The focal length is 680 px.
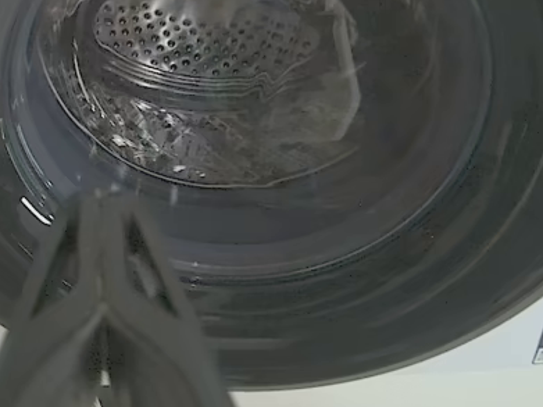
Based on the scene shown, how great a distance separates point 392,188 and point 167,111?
16.5cm

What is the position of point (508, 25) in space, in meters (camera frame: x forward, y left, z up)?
(0.402, -0.128, 0.099)

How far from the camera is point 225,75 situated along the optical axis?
0.472 metres

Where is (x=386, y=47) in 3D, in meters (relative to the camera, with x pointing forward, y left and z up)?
(0.446, -0.071, 0.099)

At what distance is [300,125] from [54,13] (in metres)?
0.195

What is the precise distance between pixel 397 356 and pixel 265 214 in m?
0.136

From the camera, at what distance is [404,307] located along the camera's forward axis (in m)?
0.531

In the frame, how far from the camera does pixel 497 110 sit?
444 mm

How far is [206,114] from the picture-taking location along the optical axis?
0.496m

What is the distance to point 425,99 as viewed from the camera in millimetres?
464

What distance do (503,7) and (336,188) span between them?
17.9 cm

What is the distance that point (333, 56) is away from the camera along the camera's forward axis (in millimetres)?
460

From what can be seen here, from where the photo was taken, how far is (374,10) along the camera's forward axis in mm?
424

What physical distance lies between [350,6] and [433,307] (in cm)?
22.4

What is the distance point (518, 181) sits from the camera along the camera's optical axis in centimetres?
46.6

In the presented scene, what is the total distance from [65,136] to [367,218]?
0.736ft

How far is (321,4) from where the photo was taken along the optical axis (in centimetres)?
42.8

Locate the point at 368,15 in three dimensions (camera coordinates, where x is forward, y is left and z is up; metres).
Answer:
(0.429, -0.058, 0.115)
